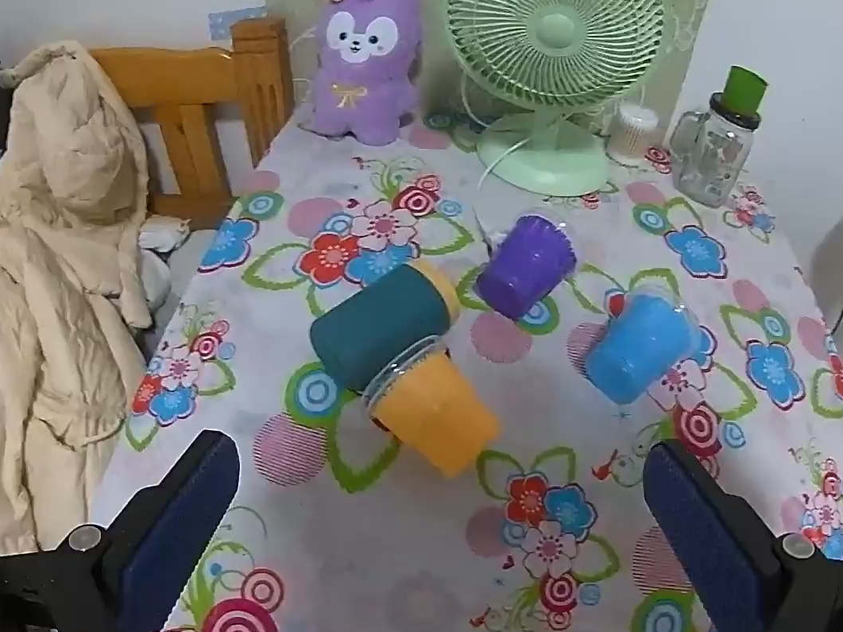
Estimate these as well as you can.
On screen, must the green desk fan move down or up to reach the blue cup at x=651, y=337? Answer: Down
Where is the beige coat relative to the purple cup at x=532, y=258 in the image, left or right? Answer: Left
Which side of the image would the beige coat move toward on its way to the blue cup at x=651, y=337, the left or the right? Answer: Right
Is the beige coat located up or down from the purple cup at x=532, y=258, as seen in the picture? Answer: Down
